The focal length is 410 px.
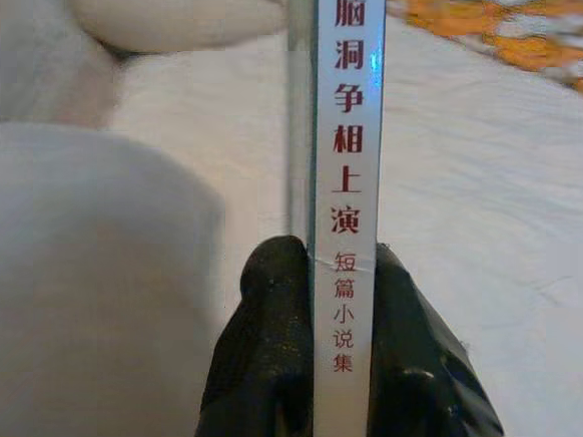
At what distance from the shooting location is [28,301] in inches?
7.16

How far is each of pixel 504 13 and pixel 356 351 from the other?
43.30 inches

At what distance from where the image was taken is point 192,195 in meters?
0.358

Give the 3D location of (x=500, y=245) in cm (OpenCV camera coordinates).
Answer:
(19.6, 2.5, 38.0)

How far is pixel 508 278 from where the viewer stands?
1.138 feet

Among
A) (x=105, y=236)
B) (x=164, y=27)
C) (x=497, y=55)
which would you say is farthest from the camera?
(x=164, y=27)

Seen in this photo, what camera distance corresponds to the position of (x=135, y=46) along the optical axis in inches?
36.64

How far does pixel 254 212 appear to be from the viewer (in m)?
0.439

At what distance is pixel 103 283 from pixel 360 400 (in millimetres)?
182

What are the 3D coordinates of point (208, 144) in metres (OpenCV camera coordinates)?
(-0.116, -0.103, 0.574)

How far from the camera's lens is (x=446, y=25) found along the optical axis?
2.974ft

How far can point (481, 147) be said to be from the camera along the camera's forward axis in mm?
520

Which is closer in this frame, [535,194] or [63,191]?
[63,191]

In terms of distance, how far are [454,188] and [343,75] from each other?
0.426 metres

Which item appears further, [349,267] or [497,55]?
[497,55]

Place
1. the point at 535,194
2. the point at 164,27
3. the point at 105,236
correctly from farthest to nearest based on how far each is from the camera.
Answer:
the point at 164,27, the point at 535,194, the point at 105,236

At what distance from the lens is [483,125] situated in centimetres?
56.3

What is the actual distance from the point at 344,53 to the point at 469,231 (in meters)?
0.373

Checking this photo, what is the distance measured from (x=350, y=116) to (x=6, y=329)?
175 millimetres

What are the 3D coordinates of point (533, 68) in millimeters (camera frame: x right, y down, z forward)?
(406, -252, 684)

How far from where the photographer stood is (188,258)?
29.5 centimetres

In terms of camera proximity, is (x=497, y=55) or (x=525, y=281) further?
(x=497, y=55)

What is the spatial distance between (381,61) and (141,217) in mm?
232
